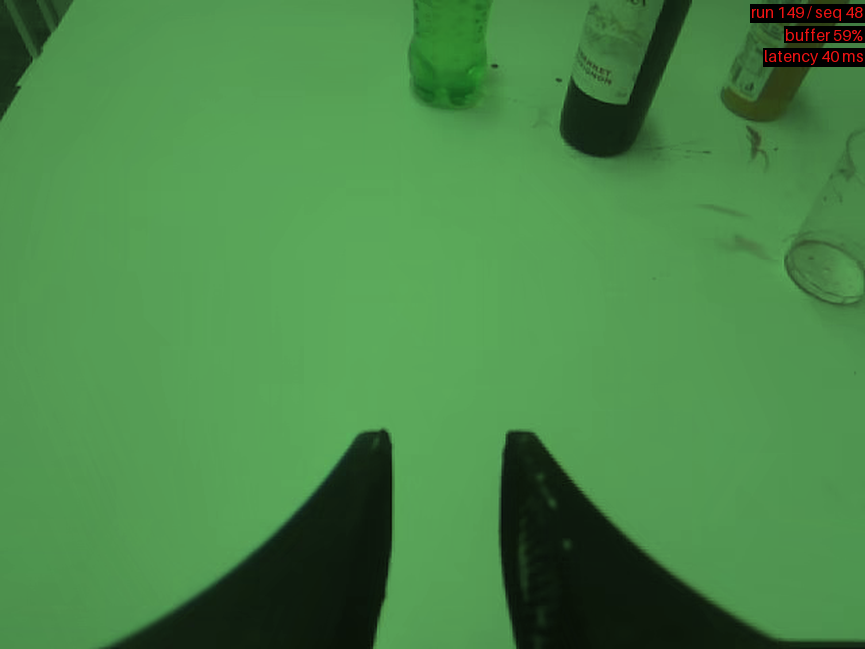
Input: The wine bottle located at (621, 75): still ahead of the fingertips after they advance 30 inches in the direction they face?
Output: No
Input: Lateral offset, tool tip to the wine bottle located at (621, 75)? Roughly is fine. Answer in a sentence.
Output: Lining my fingers up with the wine bottle located at (621, 75) takes a sideways move of 5 inches to the right.
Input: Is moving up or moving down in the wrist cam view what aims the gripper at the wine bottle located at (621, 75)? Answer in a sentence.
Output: For the jaws to point directly at the wine bottle located at (621, 75), the camera frame direction is up.
